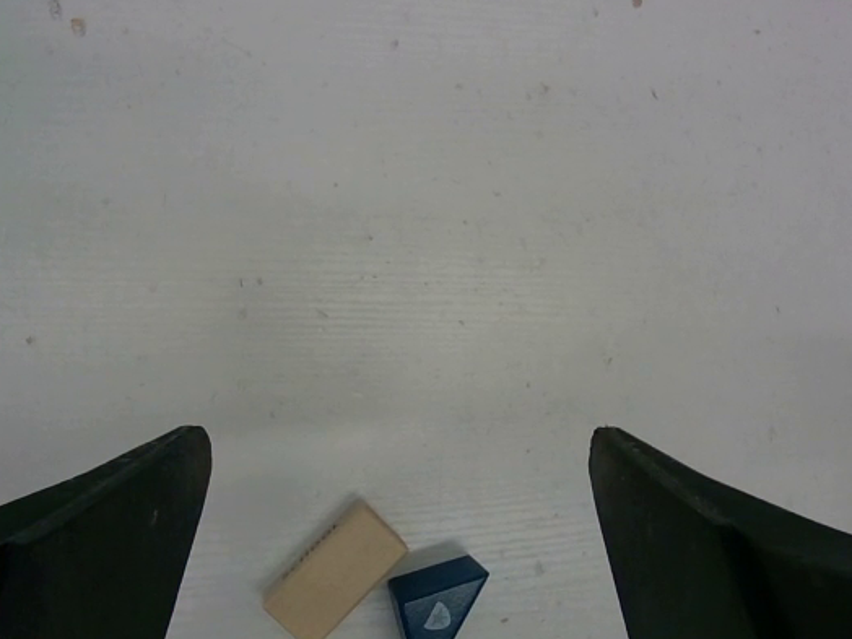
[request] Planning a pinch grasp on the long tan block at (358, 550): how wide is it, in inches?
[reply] Around 1.2 inches
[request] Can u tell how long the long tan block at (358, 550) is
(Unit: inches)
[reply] Around 2.3 inches
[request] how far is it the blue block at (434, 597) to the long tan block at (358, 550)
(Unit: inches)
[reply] Around 1.5 inches
